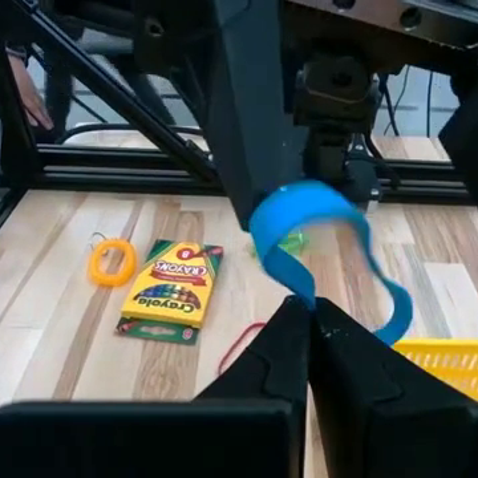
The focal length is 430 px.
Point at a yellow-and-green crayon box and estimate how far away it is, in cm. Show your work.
Location: (177, 278)
Edge pixels: (138, 273), (210, 294)
Apparent size = sqrt((210 - 138)^2 + (294 - 273)^2) = 75 px
Real size: about 7.2 cm
Distance from the camera = focal length * real size / apparent size = 430 * 7.2 / 75 = 41.3 cm
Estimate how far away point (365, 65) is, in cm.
15.0
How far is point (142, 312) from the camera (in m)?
0.370
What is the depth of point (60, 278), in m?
0.408
